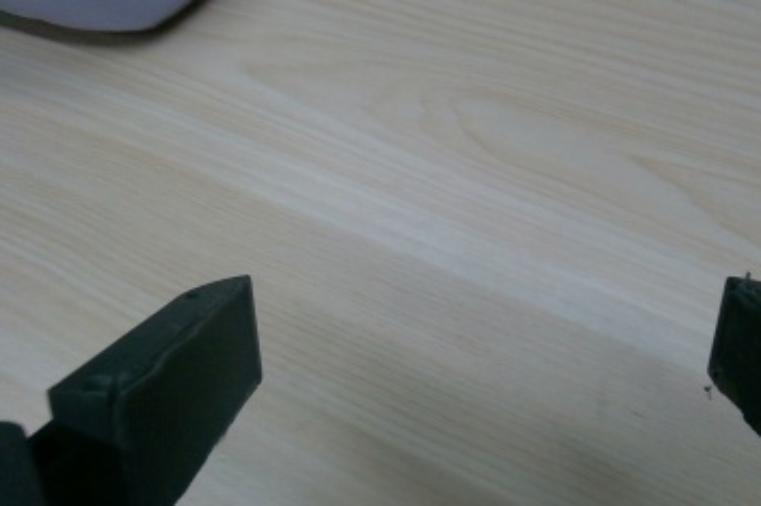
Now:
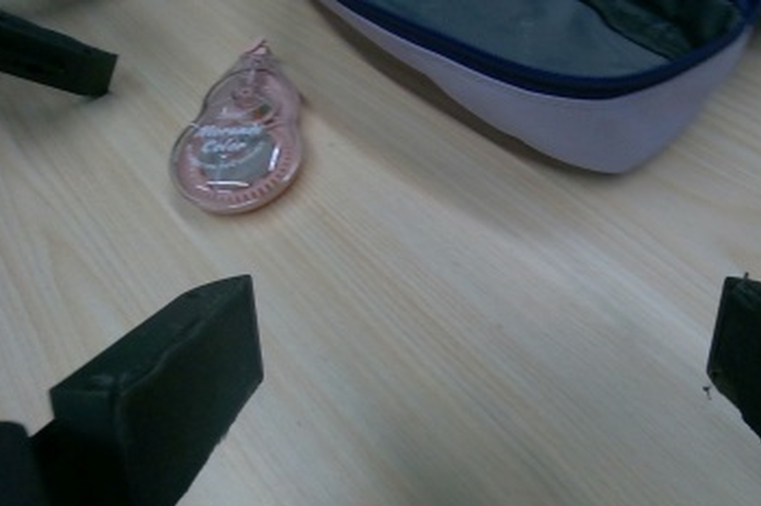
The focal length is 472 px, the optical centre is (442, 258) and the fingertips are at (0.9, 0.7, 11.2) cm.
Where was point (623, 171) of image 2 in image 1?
[151, 28]
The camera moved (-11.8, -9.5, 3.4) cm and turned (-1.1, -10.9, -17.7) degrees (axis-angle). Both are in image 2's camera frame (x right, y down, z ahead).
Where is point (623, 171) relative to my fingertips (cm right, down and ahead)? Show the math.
Same point in image 1: (151, 28)
Lens distortion: small
Without the rotation = (151, 28) rotated by (1.1, 10.9, 17.7) degrees = (336, -25)
Parallax in x = 336 - 623 = -287 px
Pixels from centre = 336 - 442 = -106 px
Depth = (focal length × move right - pixels from centre × move ahead) / parallax = (472 × (-11.8) - (-106) × 3.4) / (-287) = (-5569.6 - (-360.4)) / (-287) = -5209.2 / (-287) = 18.2 cm
Right of the camera = (x - centre x) × depth / focal length = (623 - 442) × 18.2 / 472 = 7.0 cm
Down from the camera = (y - centre y) × depth / focal length = (171 - 258) × 18.2 / 472 = -3.4 cm
Offset = (right, down, depth) - fingertips = (7.0, -3.4, 18.2) - (0.9, 0.7, 11.2) = (6.1, -4.1, 7.0) cm
Between the fingers? no
